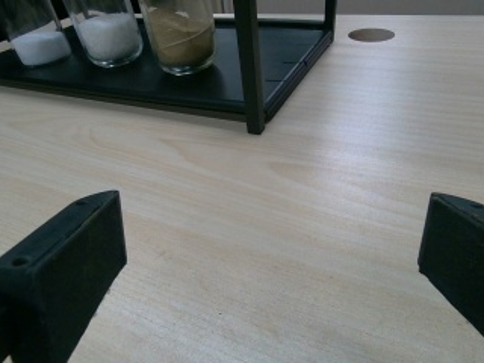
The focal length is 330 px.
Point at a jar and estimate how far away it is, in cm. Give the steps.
Position in the image: (179, 18)
Edges: (149, 38), (214, 34)
Span in the image = sqrt((214 - 149)^2 + (38 - 34)^2) = 65 px
Actual span ≈ 5.6 cm
Depth = focal length * actual span / span in the image = 330 * 5.6 / 65 = 28.4 cm
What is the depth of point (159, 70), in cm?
31.9
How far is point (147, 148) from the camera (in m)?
0.235
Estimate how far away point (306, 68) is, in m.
0.299
